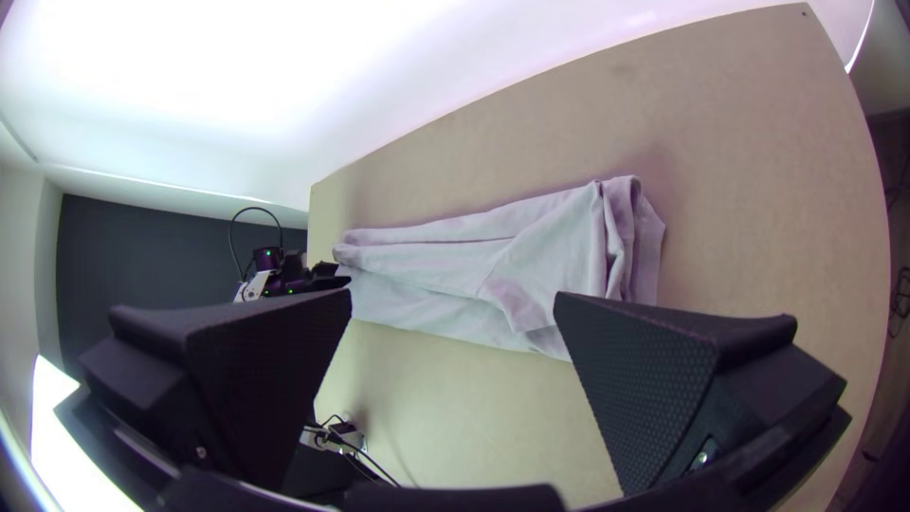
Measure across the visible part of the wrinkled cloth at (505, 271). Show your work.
True size ≈ 18.6 cm
Edges: (493, 210), (521, 350)
Size in the image = sqrt((521 - 493)^2 + (350 - 210)^2) = 143 px
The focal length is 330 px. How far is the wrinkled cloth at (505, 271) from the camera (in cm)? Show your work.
Distance from the camera = focal length * true size / size in the image = 330 * 18.6 / 143 = 42.9 cm
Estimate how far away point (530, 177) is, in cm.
41.1
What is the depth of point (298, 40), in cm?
36.2
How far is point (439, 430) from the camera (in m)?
0.461
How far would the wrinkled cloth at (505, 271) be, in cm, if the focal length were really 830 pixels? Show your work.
Distance from the camera = focal length * true size / size in the image = 830 * 18.6 / 143 = 108.0 cm
